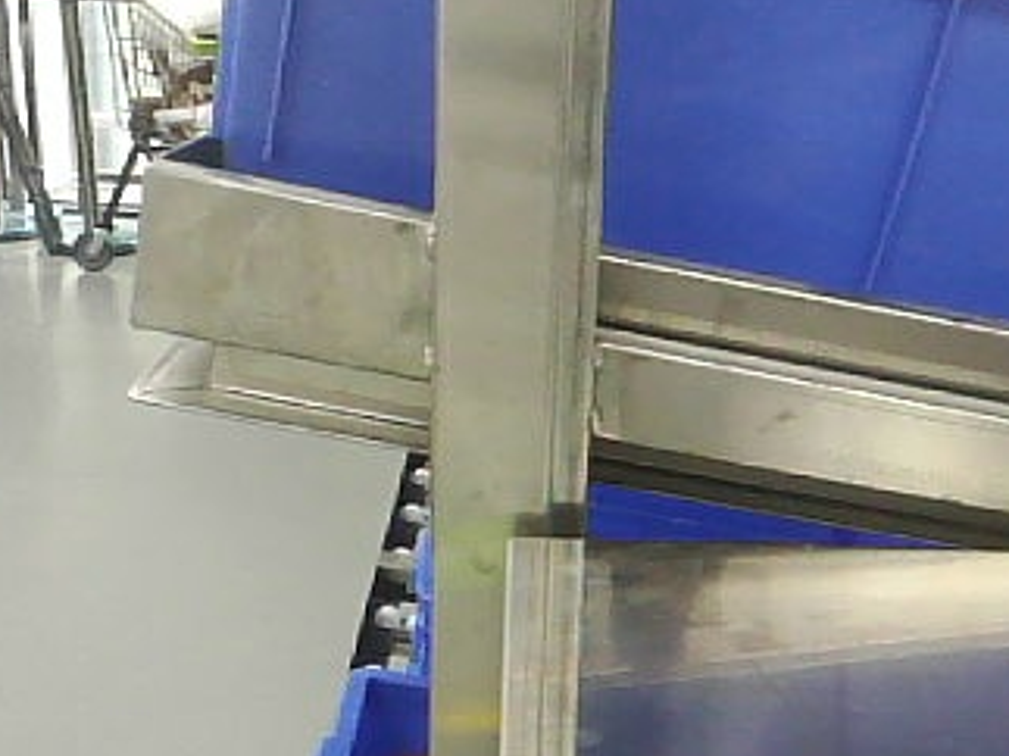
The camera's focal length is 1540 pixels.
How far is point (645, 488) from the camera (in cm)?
65.8
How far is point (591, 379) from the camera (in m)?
0.603
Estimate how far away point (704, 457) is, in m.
0.620
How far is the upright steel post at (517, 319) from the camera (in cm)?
59.1
